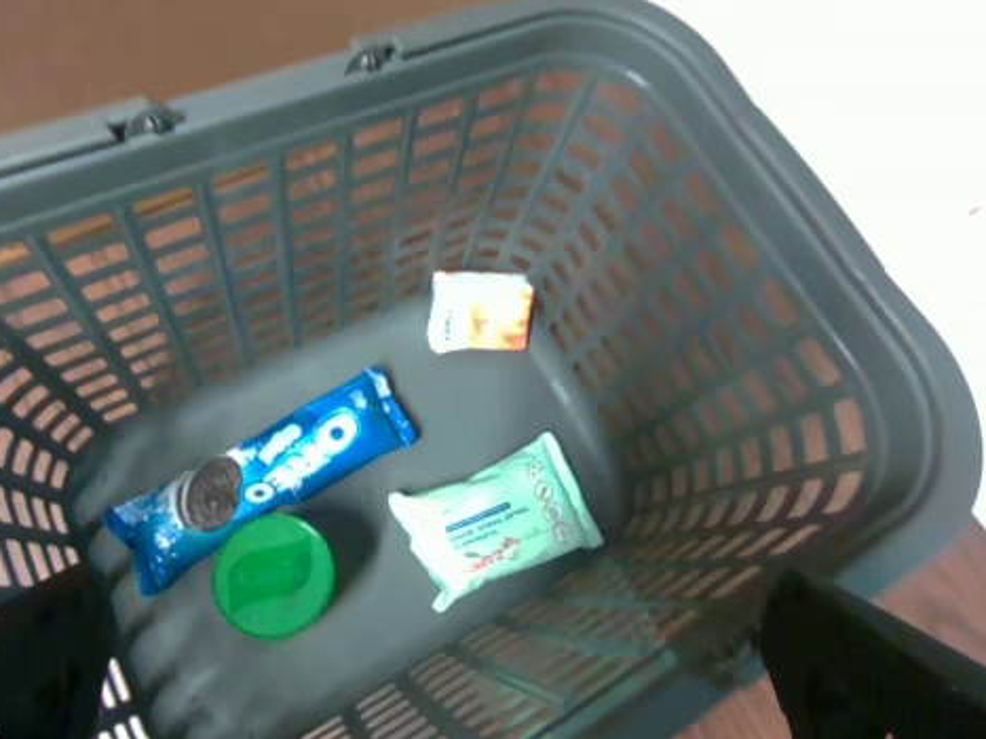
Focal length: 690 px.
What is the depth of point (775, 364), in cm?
35.6
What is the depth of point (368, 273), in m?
0.46
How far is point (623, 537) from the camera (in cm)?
47.8
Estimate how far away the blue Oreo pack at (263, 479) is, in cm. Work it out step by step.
Physical size ≈ 19.3 cm
Edges: (134, 550), (399, 406)
Apparent size = sqrt((399 - 134)^2 + (550 - 406)^2) = 302 px
Depth = focal length * physical size / apparent size = 690 * 19.3 / 302 = 44.1 cm
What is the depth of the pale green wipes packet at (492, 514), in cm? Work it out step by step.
Physical size ≈ 7.0 cm
Edges: (475, 473), (516, 571)
Apparent size = sqrt((516 - 475)^2 + (571 - 473)^2) = 106 px
Depth = focal length * physical size / apparent size = 690 * 7.0 / 106 = 45.6 cm
